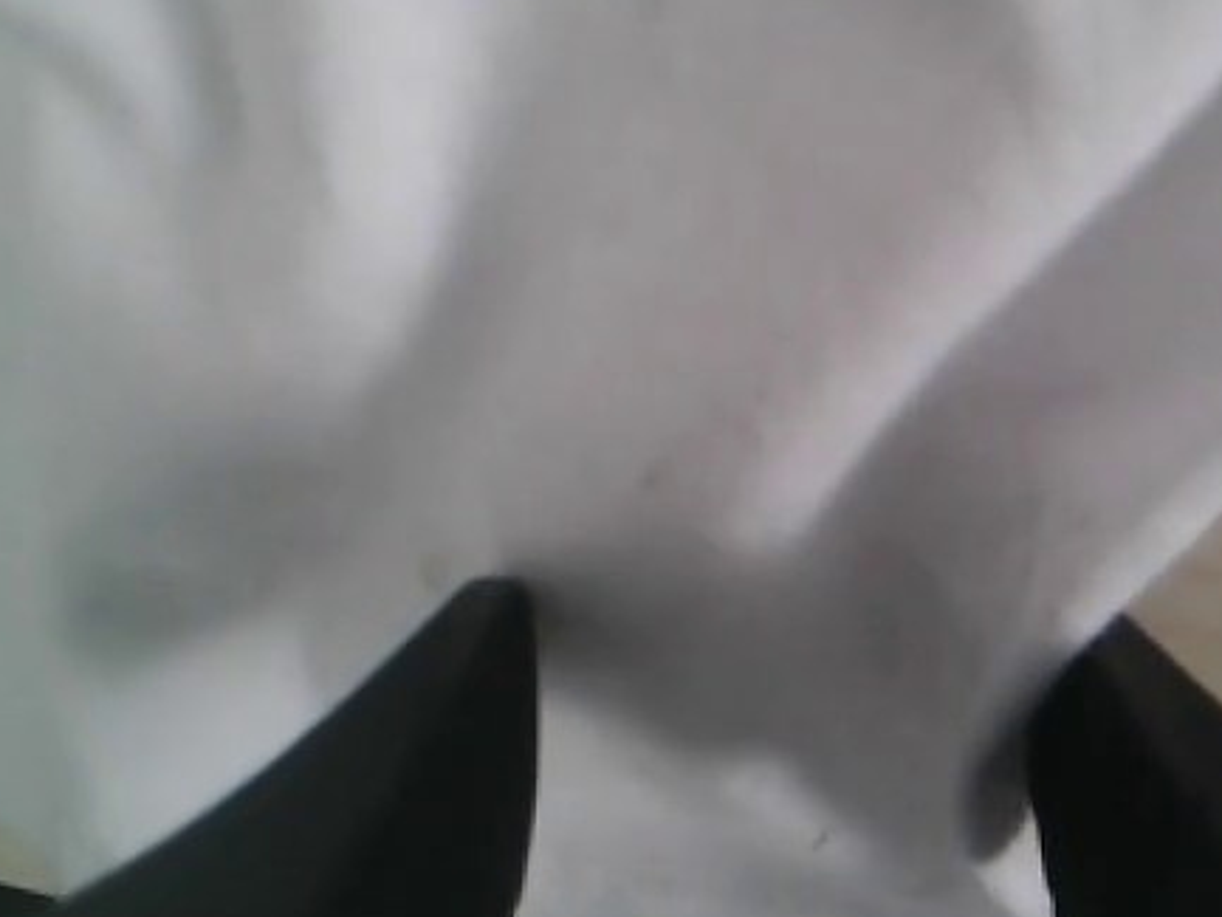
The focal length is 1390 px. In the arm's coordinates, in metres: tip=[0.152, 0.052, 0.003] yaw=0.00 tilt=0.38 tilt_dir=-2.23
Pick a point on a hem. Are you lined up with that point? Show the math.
Hem: pixel (842, 684)
Where the gripper would land: (813, 644)
Error right in the picture: about 0.003 m
Error up in the picture: about -0.005 m
Picture right, in the arm's axes = (cos(yaw), sin(yaw)) = (cos(0.00), sin(0.00)) = (1.000, 0.000)
Picture up, in the arm's axes = (-sin(yaw), cos(yaw)) = (0.000, 1.000)
Move = error right * picture right + error up * picture up = 0.003 * (1.000, 0.000) + (-0.005) * (0.000, 1.000) = (0.003, -0.005) m
Goal = tip + move = (0.152, 0.052) + (0.003, -0.005) = (0.155, 0.047) m
Length of the move = sqrt(0.003^2 + (-0.005)^2) = 0.006 m
Lined up (within 0.02 m)? 0.006 < 0.02, so yes
